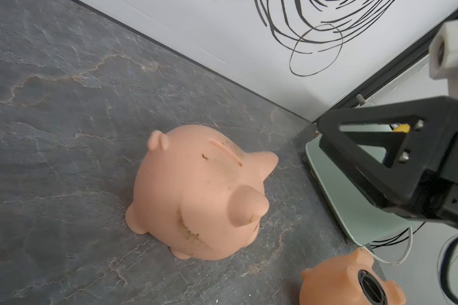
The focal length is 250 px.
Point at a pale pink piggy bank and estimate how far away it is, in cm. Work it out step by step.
Location: (199, 204)
Edges: (137, 174), (263, 215)
Size in the image = sqrt((263 - 137)^2 + (215 - 174)^2) = 133 px
Actual size ≈ 10.2 cm
Distance from the camera = focal length * actual size / size in the image = 250 * 10.2 / 133 = 19.2 cm
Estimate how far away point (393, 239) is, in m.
0.596
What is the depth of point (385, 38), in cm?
56.3
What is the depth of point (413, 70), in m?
0.618
